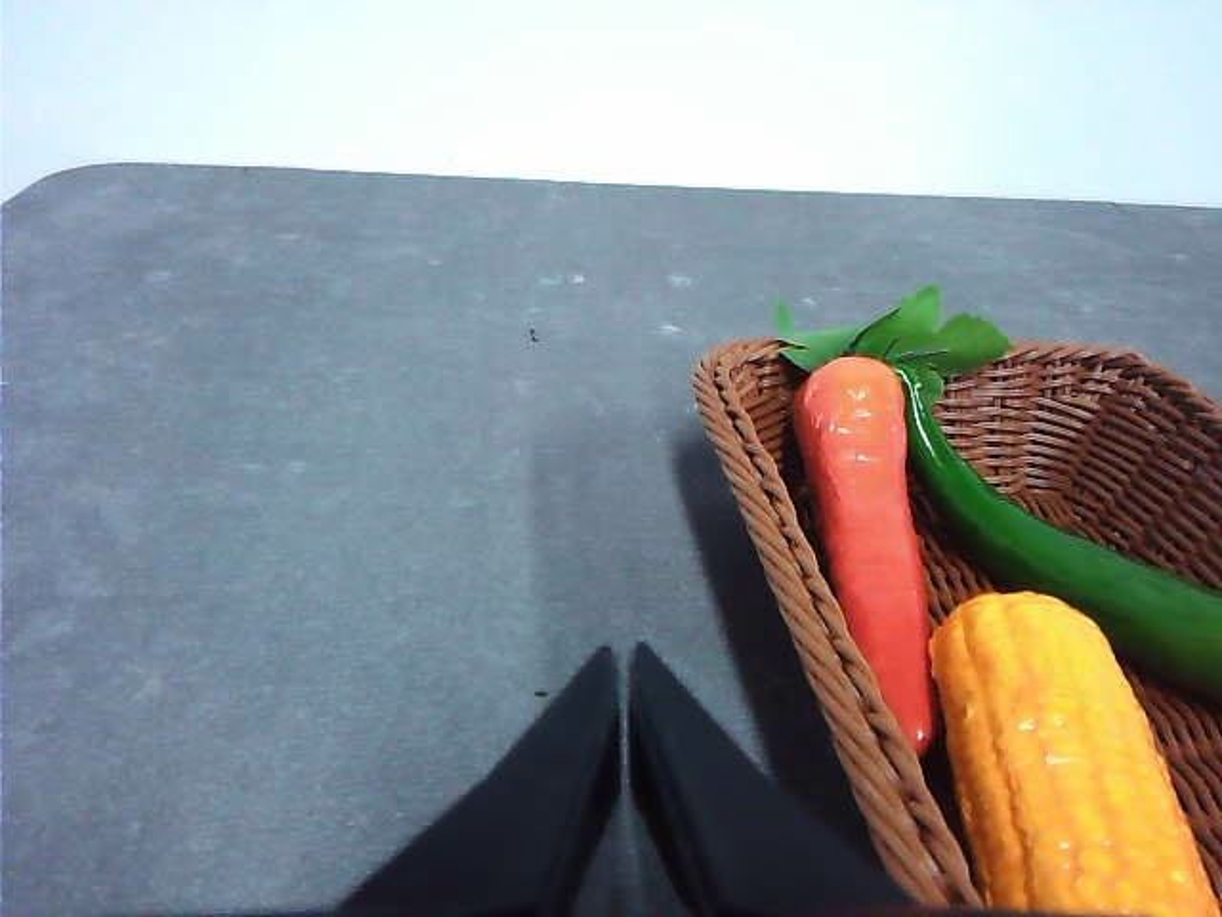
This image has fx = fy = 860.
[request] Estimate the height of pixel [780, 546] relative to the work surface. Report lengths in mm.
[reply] About 64mm
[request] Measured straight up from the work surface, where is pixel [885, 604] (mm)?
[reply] About 39mm
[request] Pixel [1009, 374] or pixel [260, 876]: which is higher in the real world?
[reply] Pixel [1009, 374]
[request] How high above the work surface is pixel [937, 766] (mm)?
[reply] About 25mm
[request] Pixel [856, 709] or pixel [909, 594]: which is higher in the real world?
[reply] Pixel [856, 709]
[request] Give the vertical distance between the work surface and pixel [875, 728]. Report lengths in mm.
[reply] About 65mm
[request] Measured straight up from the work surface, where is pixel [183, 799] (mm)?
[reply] About 0mm
